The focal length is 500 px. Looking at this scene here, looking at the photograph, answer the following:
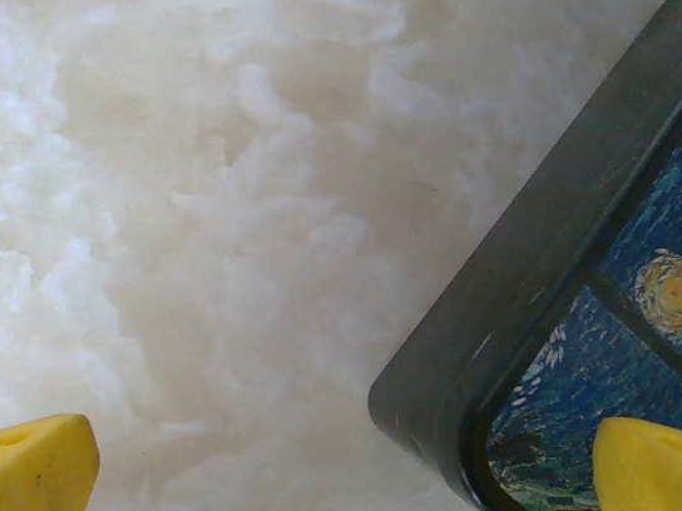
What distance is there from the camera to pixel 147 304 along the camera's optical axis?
0.542 ft

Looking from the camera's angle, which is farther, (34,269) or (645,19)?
(645,19)

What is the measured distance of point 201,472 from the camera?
159 mm

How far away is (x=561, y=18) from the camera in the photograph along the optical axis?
0.708ft

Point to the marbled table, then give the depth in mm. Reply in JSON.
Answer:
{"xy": [197, 209], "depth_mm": 174}

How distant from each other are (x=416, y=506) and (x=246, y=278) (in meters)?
0.099

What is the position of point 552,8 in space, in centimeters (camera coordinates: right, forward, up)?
(9.2, 21.6, 10.8)

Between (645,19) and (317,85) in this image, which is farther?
(645,19)

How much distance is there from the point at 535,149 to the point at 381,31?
0.258 ft

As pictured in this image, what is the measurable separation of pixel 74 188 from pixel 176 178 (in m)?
0.034

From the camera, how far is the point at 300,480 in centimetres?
16.4

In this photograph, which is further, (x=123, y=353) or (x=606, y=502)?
(x=123, y=353)

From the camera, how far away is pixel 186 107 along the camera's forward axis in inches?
7.07

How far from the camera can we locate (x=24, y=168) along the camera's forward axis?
0.166 meters

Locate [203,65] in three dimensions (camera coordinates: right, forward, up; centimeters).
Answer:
(-5.1, 18.3, 7.1)

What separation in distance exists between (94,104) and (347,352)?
4.95 inches

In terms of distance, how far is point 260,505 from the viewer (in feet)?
0.526

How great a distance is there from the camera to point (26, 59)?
0.173 m
